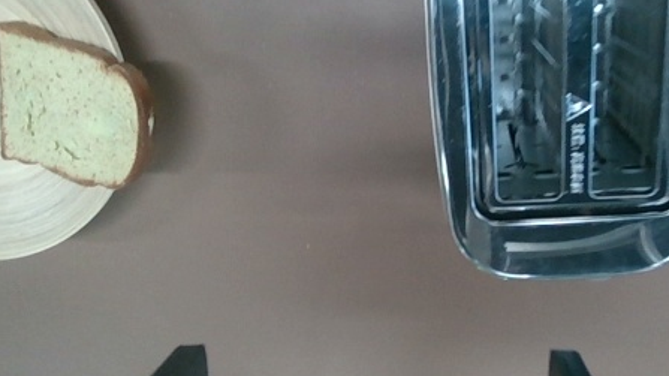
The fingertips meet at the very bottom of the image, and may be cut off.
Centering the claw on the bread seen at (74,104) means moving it 263 mm to the left and 63 mm up.
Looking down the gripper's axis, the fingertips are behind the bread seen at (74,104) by 306 mm.
